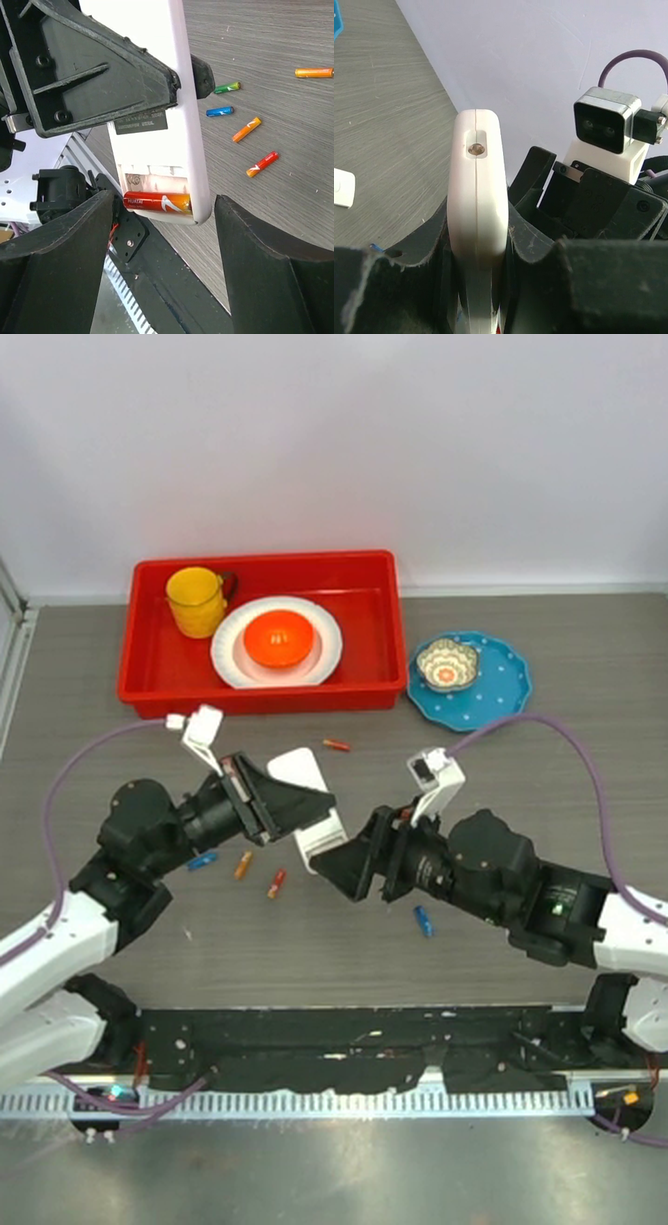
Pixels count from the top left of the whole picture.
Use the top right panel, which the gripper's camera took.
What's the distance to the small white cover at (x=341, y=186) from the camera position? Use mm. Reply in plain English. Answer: The estimated depth of the small white cover at (x=341, y=186) from the camera is 337mm.
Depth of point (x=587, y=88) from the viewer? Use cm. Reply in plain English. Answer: Point (x=587, y=88) is at a depth of 71.0cm.
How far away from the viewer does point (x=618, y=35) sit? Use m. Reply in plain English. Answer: Seen from the camera, point (x=618, y=35) lies at a depth of 0.652m.
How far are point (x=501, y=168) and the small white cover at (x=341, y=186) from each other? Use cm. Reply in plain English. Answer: A string stretched from point (x=501, y=168) to the small white cover at (x=341, y=186) would measure 32.2cm.
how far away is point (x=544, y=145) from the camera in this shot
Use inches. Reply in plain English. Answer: The distance from the camera to point (x=544, y=145) is 30.9in.
